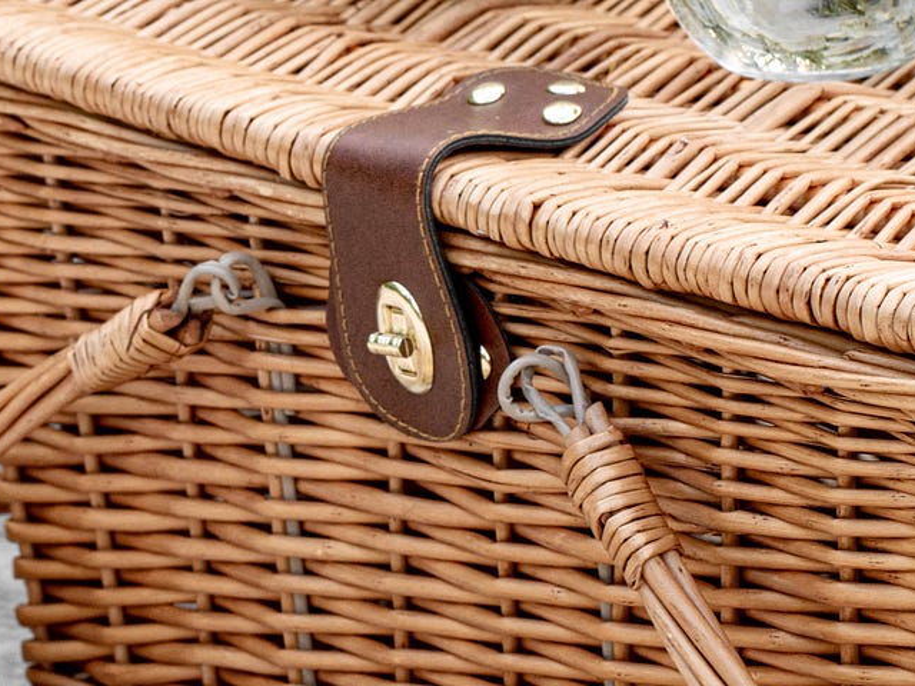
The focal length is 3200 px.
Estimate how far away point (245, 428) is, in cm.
95.1
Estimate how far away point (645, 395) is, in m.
0.847
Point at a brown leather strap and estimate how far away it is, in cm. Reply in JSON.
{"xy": [409, 236], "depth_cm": 86.1}
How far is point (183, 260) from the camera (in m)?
0.951
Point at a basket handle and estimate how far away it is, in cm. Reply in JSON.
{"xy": [53, 392], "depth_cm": 97.5}
